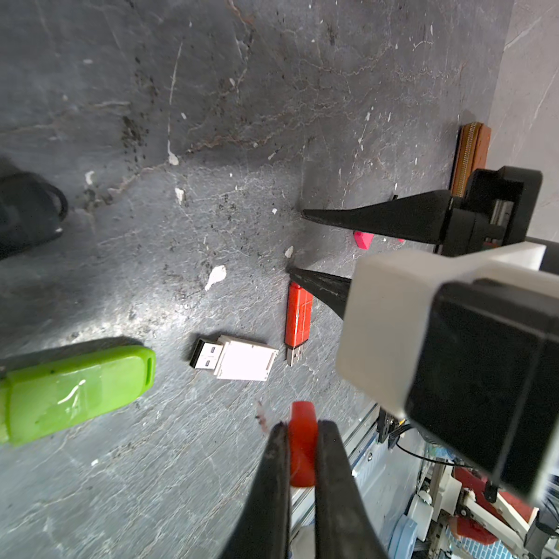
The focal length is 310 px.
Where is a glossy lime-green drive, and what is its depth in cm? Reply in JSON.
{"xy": [49, 397], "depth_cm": 9.1}
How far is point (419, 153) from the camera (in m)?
0.324
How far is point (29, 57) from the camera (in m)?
0.078
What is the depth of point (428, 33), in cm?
27.6
